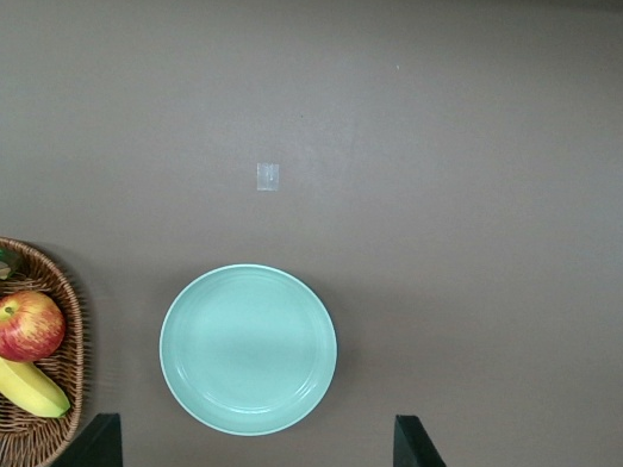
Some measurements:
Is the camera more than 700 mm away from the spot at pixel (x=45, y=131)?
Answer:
No.
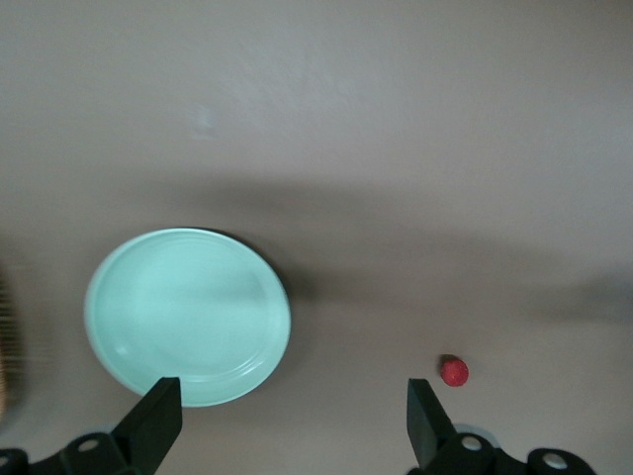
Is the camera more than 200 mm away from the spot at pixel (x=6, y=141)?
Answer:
Yes.
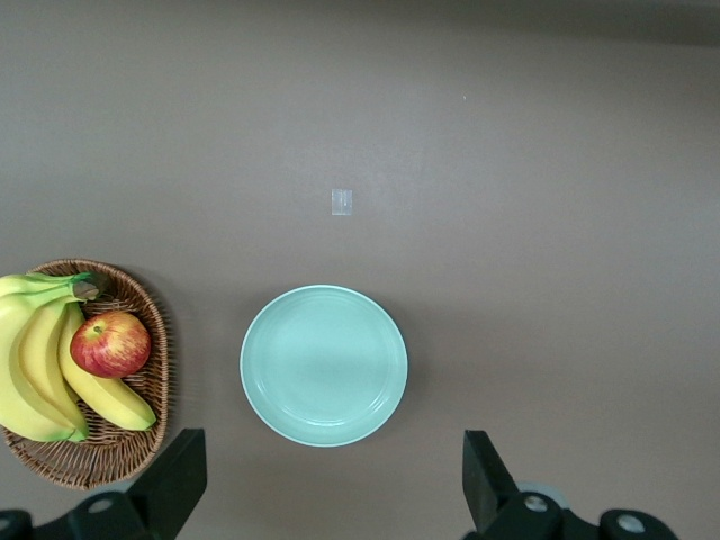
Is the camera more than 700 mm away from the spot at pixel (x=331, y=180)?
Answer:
No.
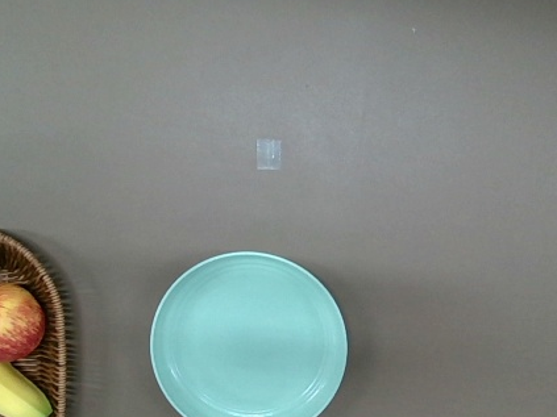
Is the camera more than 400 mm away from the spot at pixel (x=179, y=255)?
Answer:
Yes.
